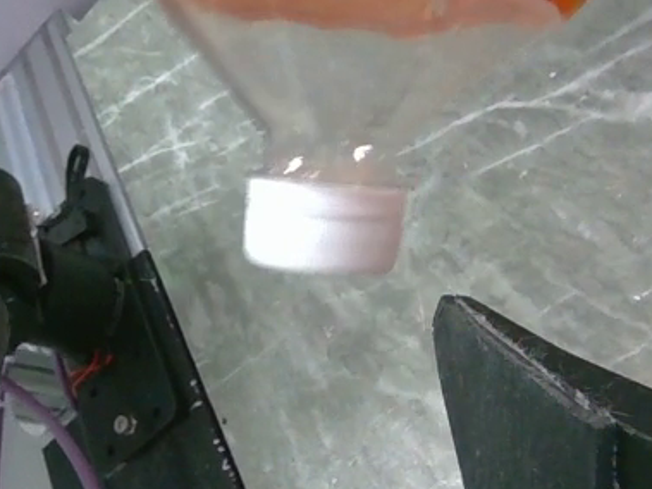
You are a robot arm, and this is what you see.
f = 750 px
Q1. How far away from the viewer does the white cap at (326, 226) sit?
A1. 13.3 cm.

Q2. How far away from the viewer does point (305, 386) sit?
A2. 38.2 cm.

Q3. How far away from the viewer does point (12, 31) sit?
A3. 61.9 cm.

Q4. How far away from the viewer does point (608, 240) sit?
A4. 32.4 cm.

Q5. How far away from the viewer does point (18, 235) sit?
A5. 36.9 cm.

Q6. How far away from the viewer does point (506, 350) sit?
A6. 11.3 cm.

